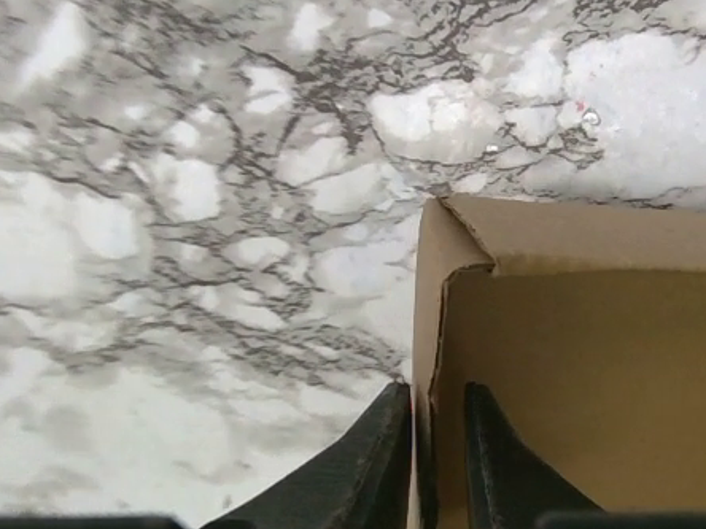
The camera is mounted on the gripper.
In this photo, of point (471, 15) and point (67, 412), the more distant one is point (67, 412).
The depth of point (404, 145) minus the depth of point (655, 7) comes out to 40 mm.
A string stretched from point (471, 15) to point (430, 110) would measure 28 mm.
The estimated depth of point (75, 486) from the camera is 307 mm.
Between point (493, 415) and point (430, 110), the one that lies farther from the camera is point (430, 110).
The straight-line distance between point (493, 415) and point (404, 145) is 107 mm.
